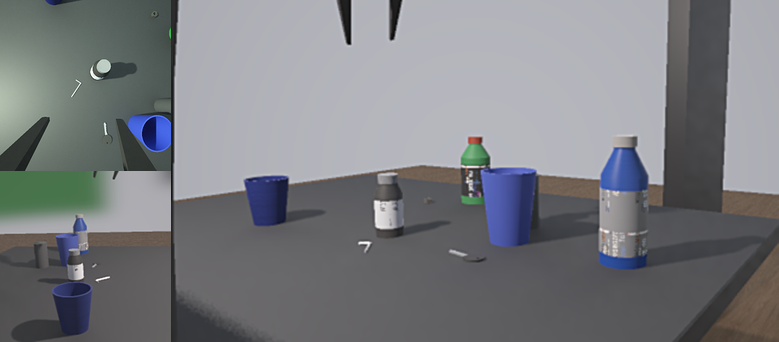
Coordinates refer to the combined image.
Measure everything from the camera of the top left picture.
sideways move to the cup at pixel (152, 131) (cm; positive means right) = +16.0
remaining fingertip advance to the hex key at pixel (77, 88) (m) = 0.267
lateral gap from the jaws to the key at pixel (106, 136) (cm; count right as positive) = +3.7
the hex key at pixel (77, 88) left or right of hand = left
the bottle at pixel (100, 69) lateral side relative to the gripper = right
